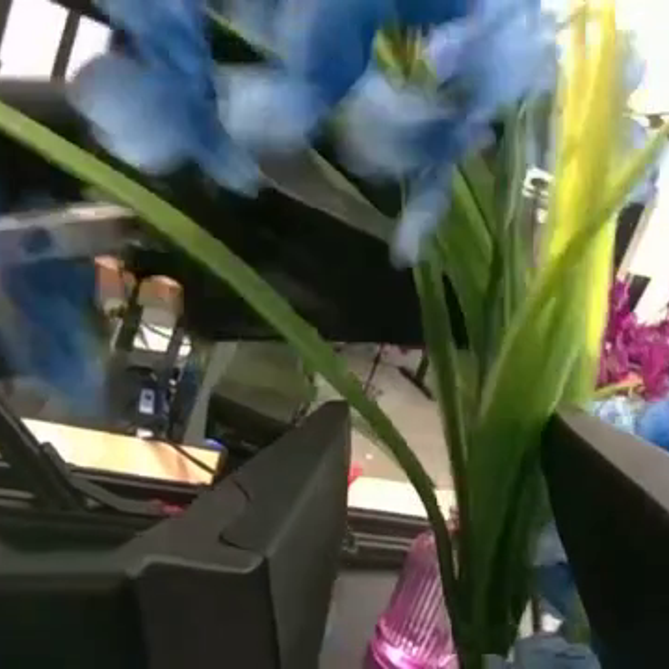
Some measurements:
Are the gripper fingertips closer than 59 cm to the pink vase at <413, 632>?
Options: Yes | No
Yes
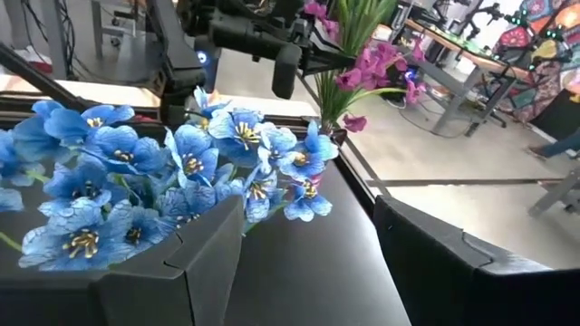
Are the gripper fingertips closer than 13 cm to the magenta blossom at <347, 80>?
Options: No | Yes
No
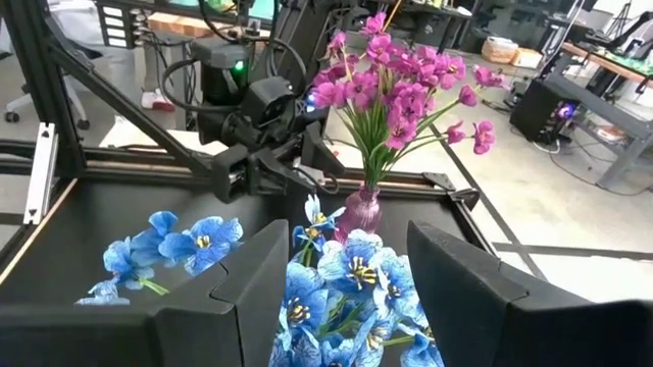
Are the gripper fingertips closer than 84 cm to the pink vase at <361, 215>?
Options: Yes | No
Yes
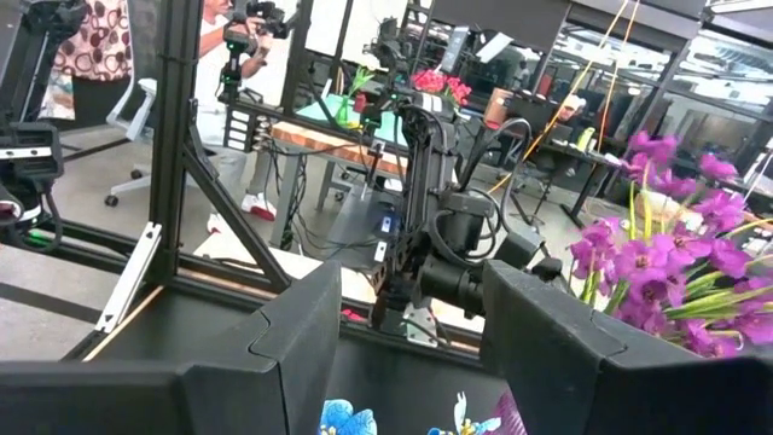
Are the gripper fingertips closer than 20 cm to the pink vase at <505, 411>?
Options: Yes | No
No
